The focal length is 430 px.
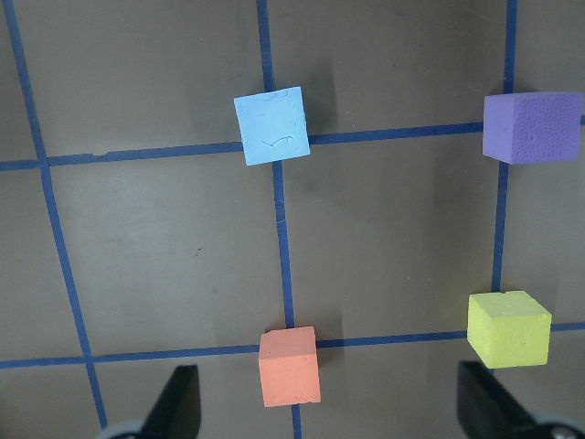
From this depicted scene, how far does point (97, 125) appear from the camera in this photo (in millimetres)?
434

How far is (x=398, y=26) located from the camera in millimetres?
407

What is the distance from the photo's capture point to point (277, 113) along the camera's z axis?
37.2 cm

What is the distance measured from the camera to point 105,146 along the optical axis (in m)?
0.44

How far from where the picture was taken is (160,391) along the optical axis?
52.1cm

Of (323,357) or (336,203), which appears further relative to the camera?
(323,357)

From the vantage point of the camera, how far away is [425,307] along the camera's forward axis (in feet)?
1.60

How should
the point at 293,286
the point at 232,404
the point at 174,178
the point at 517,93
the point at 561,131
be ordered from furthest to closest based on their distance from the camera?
the point at 232,404
the point at 293,286
the point at 174,178
the point at 517,93
the point at 561,131

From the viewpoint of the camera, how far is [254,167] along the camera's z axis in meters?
0.45

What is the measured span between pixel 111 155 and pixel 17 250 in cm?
15.8

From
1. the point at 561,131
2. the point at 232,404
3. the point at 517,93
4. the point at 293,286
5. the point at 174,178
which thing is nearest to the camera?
the point at 561,131

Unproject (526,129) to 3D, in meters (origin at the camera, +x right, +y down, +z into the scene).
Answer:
(0.205, -0.079, 0.374)

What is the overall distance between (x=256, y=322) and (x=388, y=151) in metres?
0.24

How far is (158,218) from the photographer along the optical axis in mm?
461

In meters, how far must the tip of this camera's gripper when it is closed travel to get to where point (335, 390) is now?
0.39

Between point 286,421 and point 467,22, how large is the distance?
0.49m

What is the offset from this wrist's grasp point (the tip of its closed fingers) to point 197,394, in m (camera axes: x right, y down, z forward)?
(-0.045, 0.003, -0.014)

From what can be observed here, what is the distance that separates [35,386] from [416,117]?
547 millimetres

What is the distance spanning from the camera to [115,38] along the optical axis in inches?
16.20

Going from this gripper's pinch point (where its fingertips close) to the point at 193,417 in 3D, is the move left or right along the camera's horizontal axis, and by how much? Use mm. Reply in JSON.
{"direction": "left", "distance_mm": 45}

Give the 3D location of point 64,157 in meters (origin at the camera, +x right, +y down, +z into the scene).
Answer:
(-0.240, -0.065, 0.443)

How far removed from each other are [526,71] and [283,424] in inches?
19.07

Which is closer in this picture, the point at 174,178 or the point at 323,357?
the point at 174,178

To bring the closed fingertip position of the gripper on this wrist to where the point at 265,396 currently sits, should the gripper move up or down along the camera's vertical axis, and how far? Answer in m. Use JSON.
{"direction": "down", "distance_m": 0.130}

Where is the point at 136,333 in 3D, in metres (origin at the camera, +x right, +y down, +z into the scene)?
(-0.185, 0.134, 0.499)

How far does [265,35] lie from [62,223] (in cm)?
29.4

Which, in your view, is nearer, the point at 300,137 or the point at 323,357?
the point at 300,137
